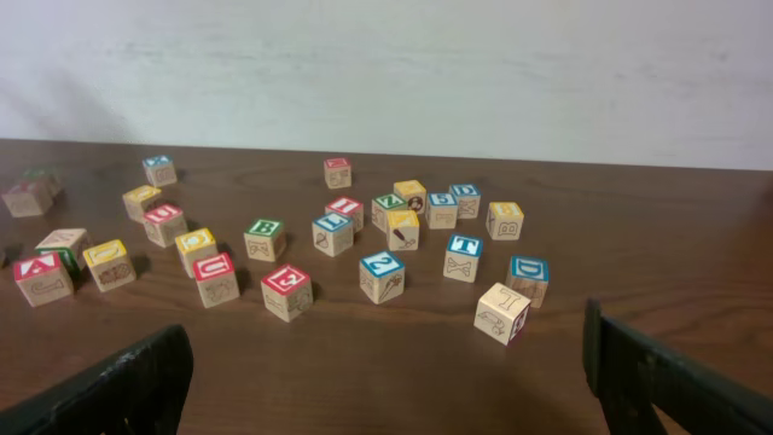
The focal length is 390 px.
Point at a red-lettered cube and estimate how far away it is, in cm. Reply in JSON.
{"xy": [285, 284], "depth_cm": 31.4}
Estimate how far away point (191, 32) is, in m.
0.55
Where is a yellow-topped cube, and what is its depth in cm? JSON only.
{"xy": [197, 245], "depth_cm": 35.5}
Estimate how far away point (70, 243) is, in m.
0.35
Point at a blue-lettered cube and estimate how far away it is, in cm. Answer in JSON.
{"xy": [382, 267], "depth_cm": 33.3}
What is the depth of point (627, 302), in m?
0.35
